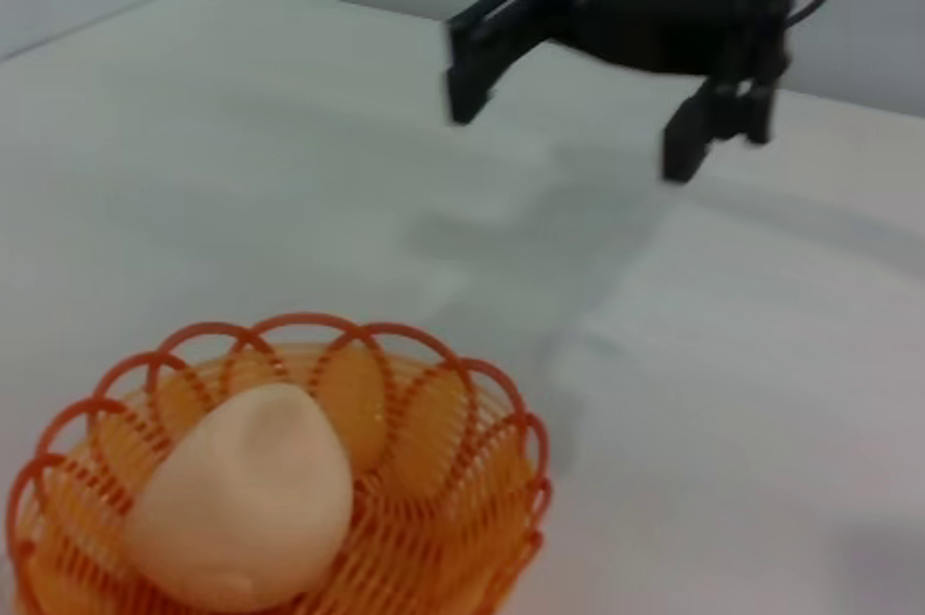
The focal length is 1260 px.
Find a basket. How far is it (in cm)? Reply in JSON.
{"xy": [439, 435], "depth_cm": 38.6}
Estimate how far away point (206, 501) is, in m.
0.310
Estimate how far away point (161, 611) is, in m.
0.329
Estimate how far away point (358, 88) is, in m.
0.754
